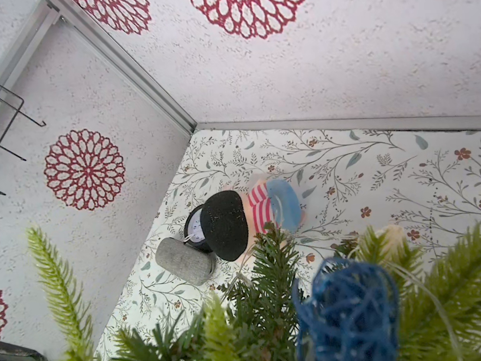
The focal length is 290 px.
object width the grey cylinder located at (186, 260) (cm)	6
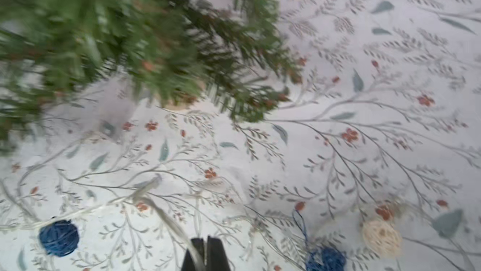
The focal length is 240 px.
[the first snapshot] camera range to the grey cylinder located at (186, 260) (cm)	57
